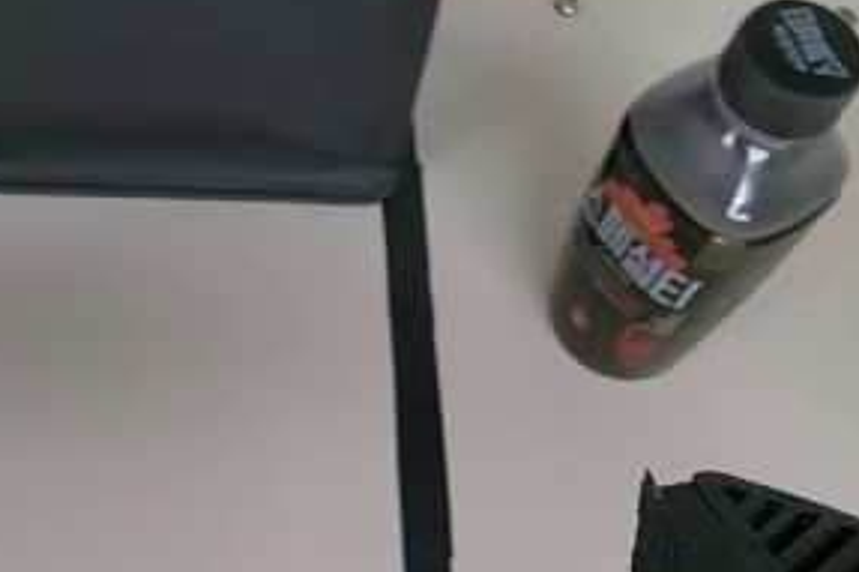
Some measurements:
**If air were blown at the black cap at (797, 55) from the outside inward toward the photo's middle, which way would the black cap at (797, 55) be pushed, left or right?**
left

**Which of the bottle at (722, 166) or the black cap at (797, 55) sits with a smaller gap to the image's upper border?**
the black cap

